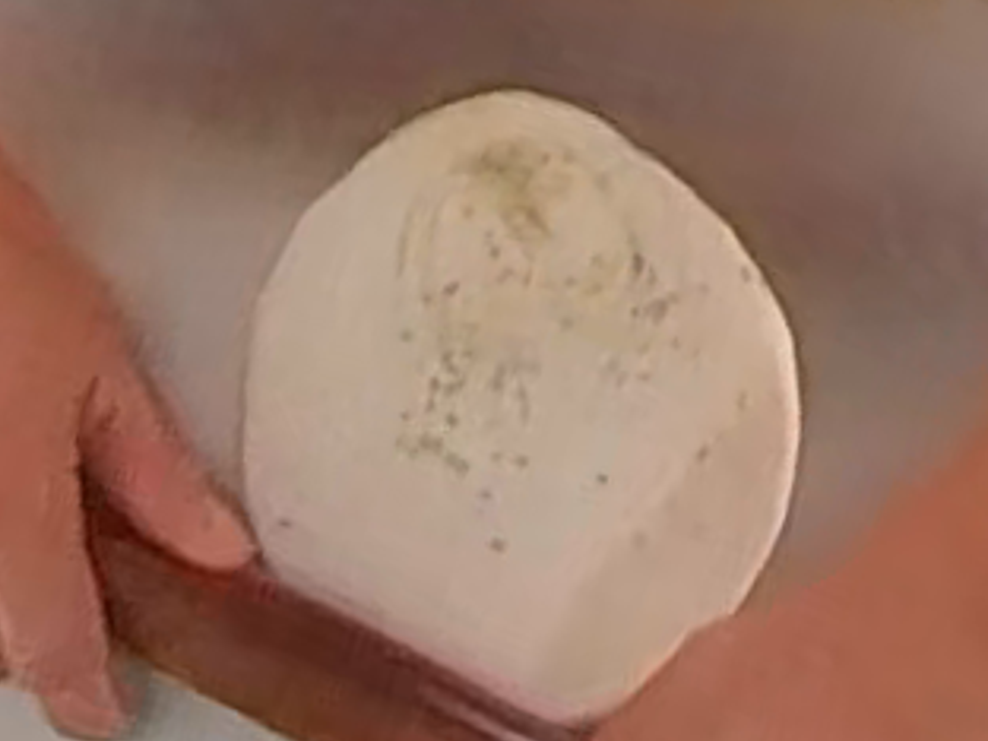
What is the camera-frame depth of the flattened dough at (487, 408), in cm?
48.8
